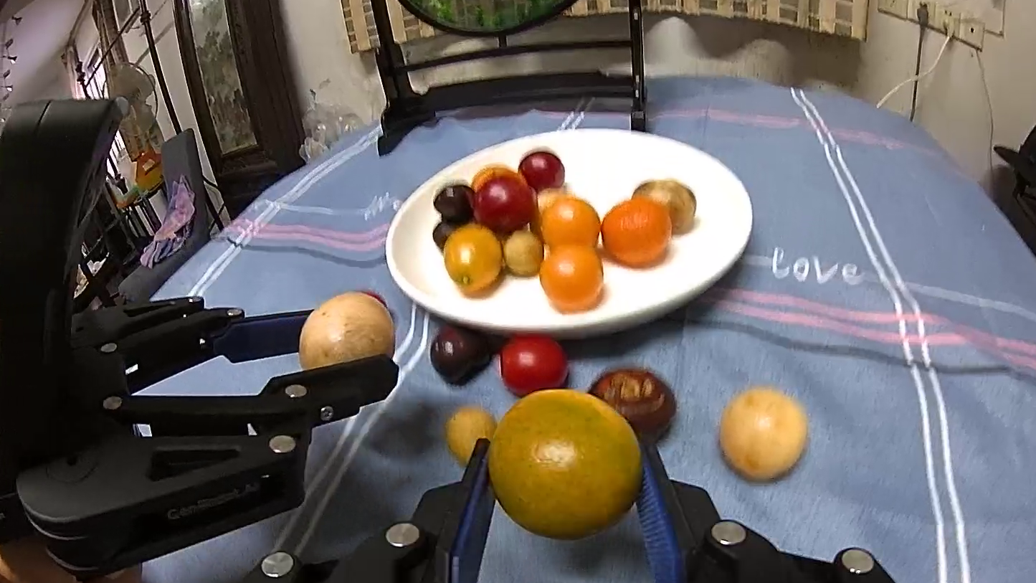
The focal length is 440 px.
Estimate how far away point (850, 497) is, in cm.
15.9
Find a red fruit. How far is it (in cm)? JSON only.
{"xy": [531, 364], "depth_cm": 20.9}
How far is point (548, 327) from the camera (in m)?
0.210
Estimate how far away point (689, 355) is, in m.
0.226
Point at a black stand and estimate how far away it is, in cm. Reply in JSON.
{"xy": [408, 108], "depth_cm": 54.9}
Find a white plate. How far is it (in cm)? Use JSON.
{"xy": [607, 163], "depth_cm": 36.8}
